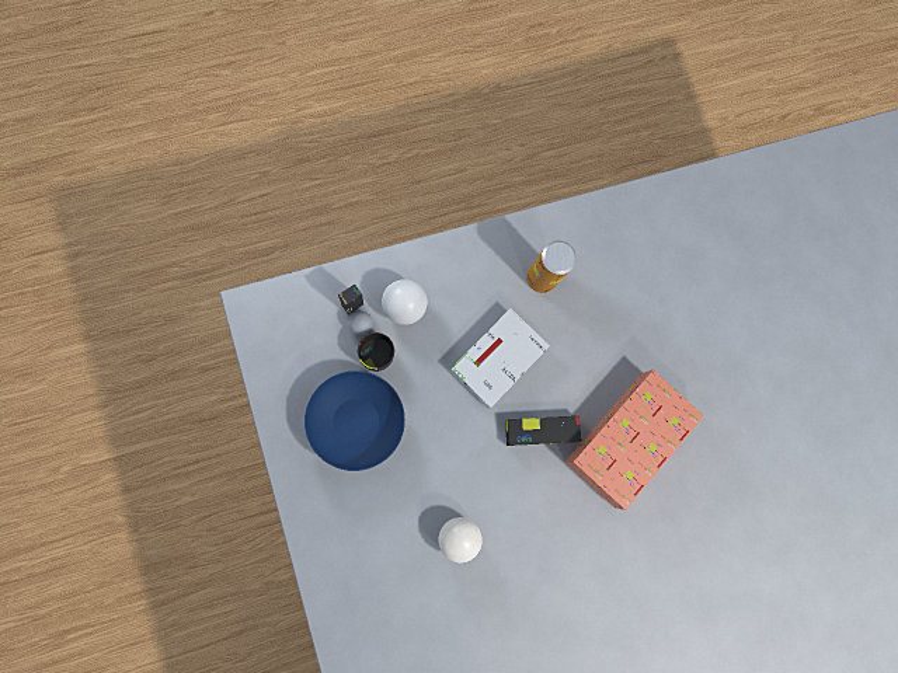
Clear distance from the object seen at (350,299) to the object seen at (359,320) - 0.7 cm
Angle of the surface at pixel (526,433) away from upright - 90 degrees
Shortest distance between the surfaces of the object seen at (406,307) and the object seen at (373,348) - 2.6 cm
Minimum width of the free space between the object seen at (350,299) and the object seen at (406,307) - 3.0 cm
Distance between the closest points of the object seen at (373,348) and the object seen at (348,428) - 0.7 cm
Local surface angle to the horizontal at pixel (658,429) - 0 degrees
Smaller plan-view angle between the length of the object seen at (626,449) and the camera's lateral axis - 47 degrees
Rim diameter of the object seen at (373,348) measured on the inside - 5.5 cm
